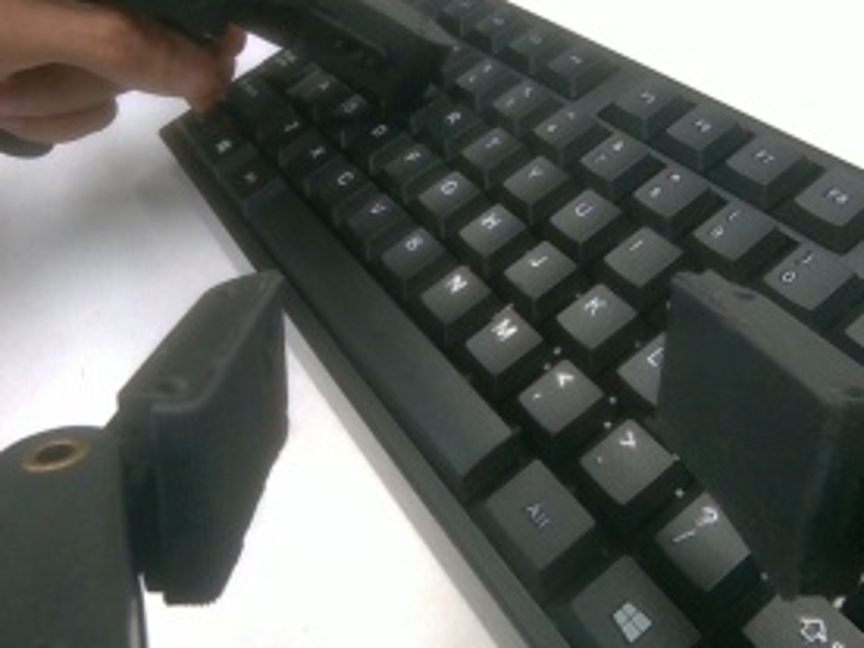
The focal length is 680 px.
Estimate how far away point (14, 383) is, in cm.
21.6
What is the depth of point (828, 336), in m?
0.138
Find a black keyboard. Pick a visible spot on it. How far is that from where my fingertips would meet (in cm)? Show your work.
Where the fingertips would meet: at (465, 312), depth ≈ 11.2 cm
Black keyboard: at (480, 223), depth ≈ 17.8 cm
Ahead = object depth - fingertip depth = 17.8 - 11.2 = 6.6 cm
Right of the fingertips ≈ 0.9 cm
Down from the fingertips ≈ -1.9 cm
Total distance = sqrt(ahead^2 + right^2 + down^2) = sqrt(6.6^2 + 0.9^2 + (-1.9)^2) = 6.9 cm
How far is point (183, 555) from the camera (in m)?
0.069
